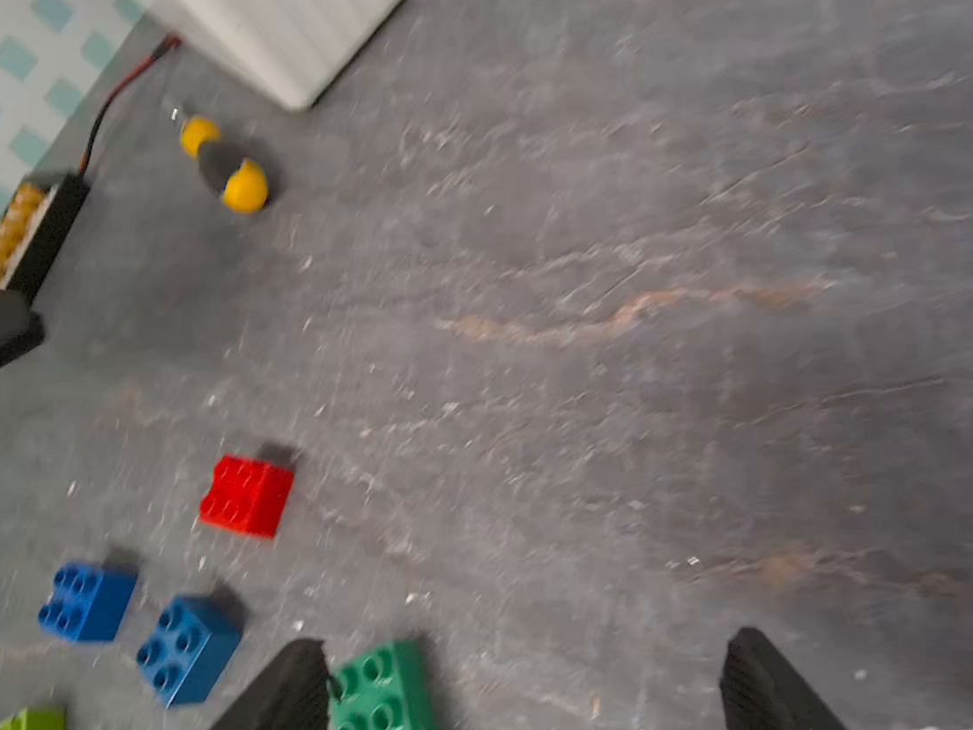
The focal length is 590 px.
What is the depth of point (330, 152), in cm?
39.3
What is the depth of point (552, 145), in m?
0.32
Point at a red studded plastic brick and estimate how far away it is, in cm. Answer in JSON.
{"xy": [252, 485], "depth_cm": 28.4}
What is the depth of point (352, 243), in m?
0.35
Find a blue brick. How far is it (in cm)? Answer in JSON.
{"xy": [188, 650], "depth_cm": 26.1}
